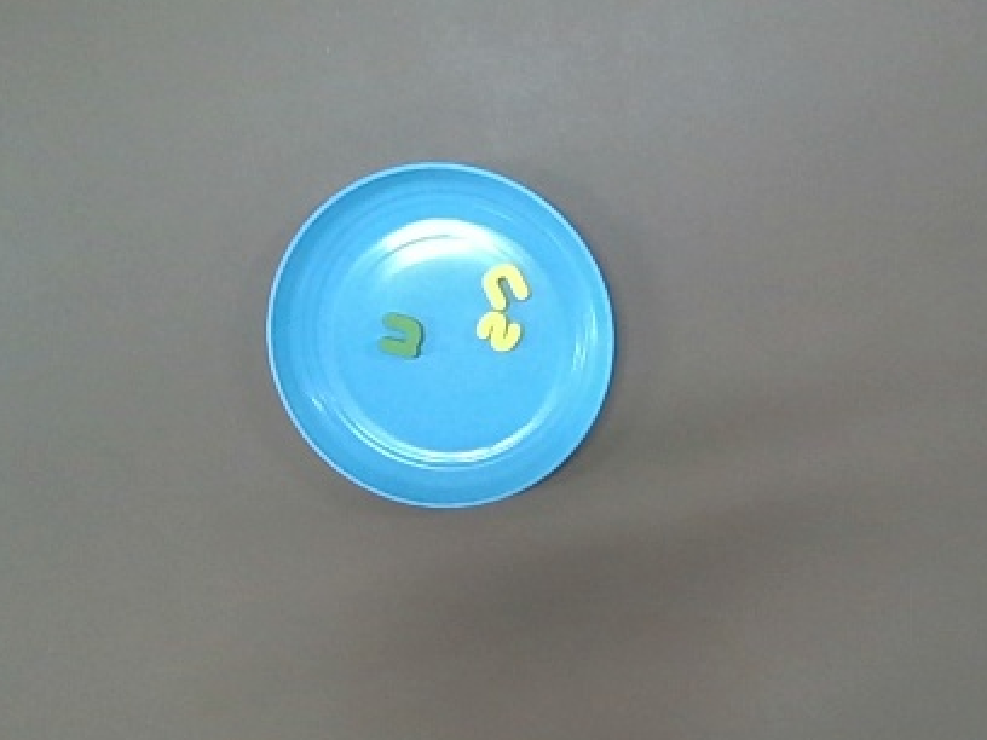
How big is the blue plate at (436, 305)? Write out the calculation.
True size ≈ 19.6 cm
Opposite edges: (269, 336), (613, 336)
Apparent size = 613 - 269 = 344 px
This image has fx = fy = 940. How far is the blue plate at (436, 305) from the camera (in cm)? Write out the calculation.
Depth = focal length * true size / apparent size = 940 * 19.6 / 344 = 53.6 cm
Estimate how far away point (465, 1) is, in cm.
52.1
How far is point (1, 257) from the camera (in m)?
0.543
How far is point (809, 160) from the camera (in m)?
0.541
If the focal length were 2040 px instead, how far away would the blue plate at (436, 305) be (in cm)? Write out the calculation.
Depth = focal length * true size / apparent size = 2040 * 19.6 / 344 = 116.2 cm
